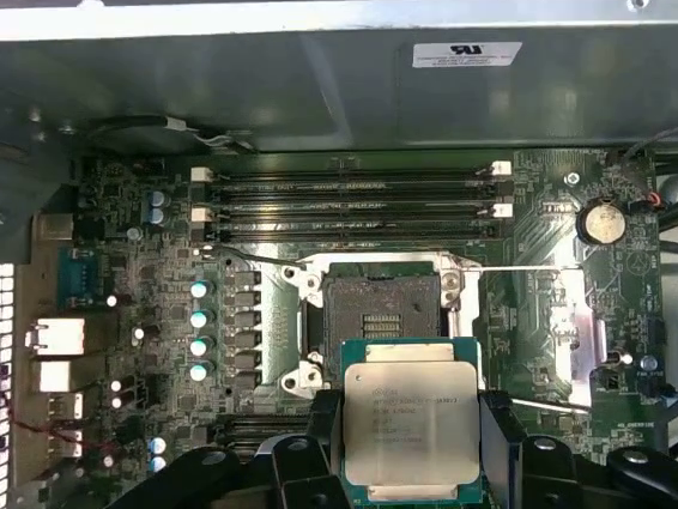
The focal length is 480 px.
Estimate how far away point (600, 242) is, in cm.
23.9
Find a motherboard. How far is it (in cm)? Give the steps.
Position in the image: (219, 276)
Edges: (36, 331), (659, 312)
Size in pixels = sqrt((659 - 36)^2 + (331 - 312)^2) = 623 px
True size ≈ 30.1 cm
Distance = focal length * true size / size in pixels = 480 * 30.1 / 623 = 23.2 cm
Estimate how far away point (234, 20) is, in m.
0.100
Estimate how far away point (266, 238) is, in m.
0.246
